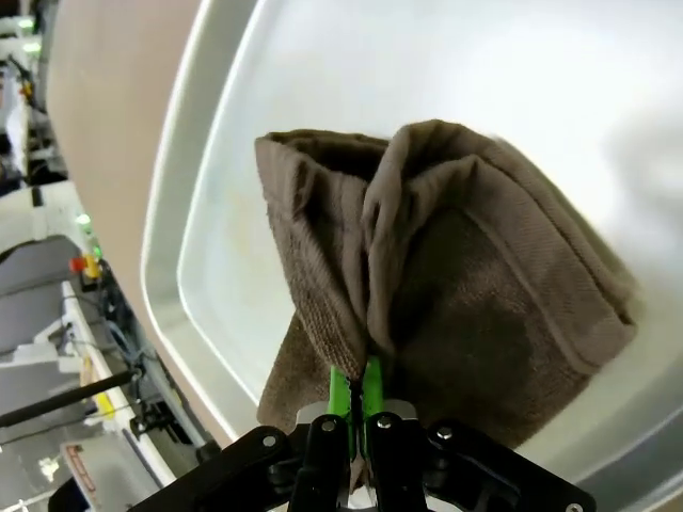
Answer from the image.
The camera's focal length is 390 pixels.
Input: Depth of the spot at pixel column 223, row 209 from the viewer? In cm, please. Round it. Answer in JSON.
Output: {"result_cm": 23}
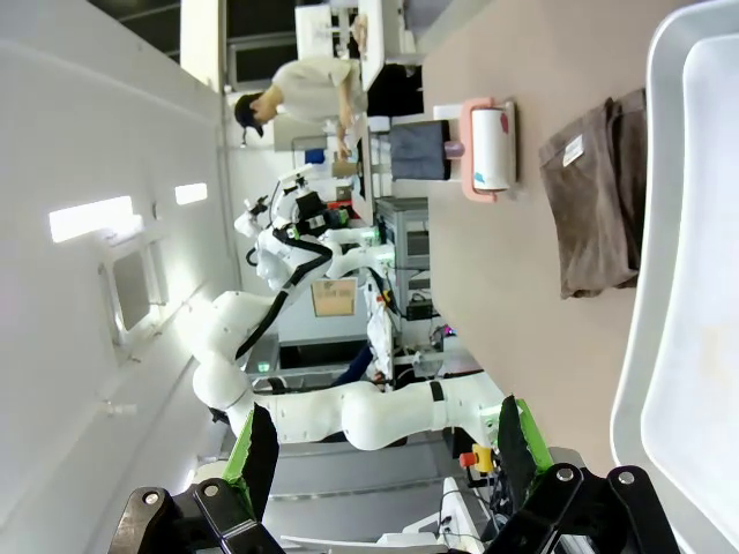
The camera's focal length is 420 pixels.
Input: Depth of the spot at pixel column 196, row 364 from the viewer? In cm, please. Round it. Answer in JSON.
Output: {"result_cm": 394}
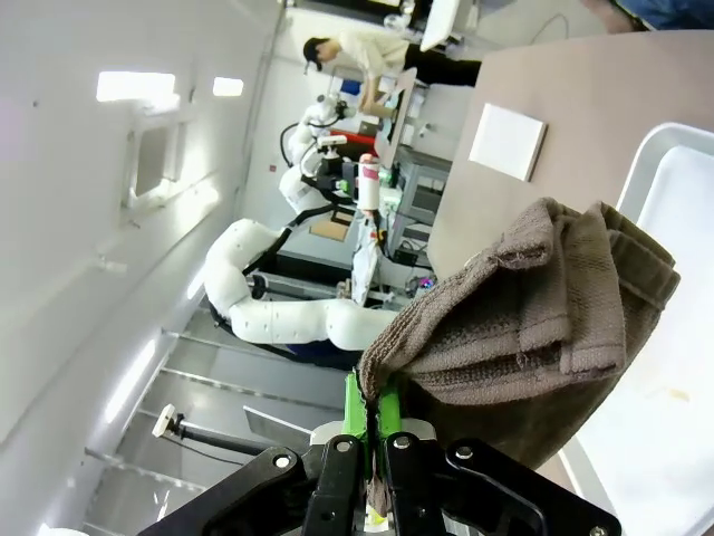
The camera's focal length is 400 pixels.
Input: Depth of the spot at pixel column 60, row 398 from the viewer? In cm, please. Round it. Answer in JSON.
Output: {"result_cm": 202}
